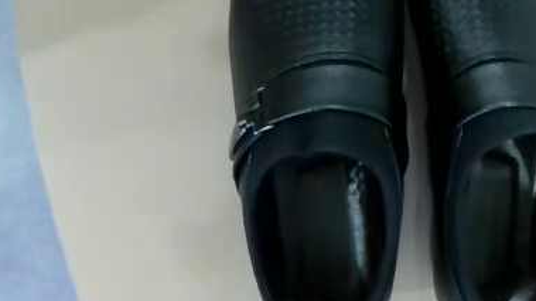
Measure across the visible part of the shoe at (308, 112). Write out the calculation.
True size ≈ 7.5 cm
Edges: (236, 112), (405, 112)
Size in pixels = 405 − 236 = 169 px
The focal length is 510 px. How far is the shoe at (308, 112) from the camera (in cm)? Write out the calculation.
Depth = focal length × true size / size in pixels = 510 × 7.5 / 169 = 22.6 cm
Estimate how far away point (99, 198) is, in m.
0.307
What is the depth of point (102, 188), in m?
0.305
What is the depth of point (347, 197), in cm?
24.9
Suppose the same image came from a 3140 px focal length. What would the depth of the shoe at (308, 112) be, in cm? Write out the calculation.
Depth = focal length × true size / size in pixels = 3140 × 7.5 / 169 = 139.3 cm
